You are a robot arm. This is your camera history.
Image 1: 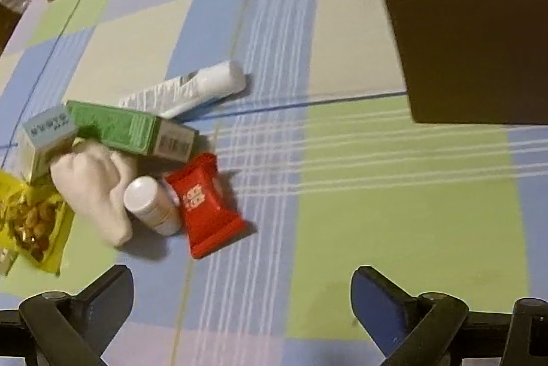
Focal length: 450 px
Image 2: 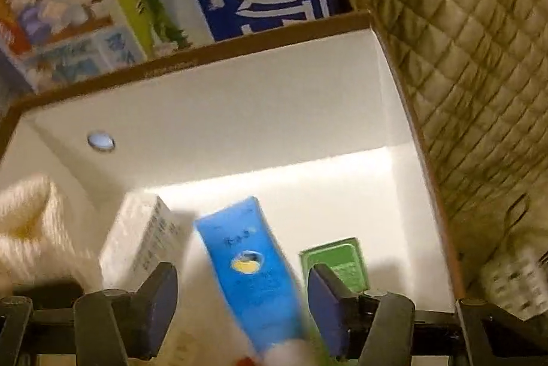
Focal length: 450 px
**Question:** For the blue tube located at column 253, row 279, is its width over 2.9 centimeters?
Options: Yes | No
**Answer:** Yes

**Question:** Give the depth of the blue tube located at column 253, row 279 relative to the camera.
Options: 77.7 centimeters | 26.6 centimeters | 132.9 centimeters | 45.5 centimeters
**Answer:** 26.6 centimeters

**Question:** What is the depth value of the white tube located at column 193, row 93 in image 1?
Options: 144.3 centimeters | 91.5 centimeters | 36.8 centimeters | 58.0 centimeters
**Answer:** 36.8 centimeters

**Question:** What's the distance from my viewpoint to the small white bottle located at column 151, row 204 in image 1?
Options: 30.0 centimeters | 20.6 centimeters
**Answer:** 30.0 centimeters

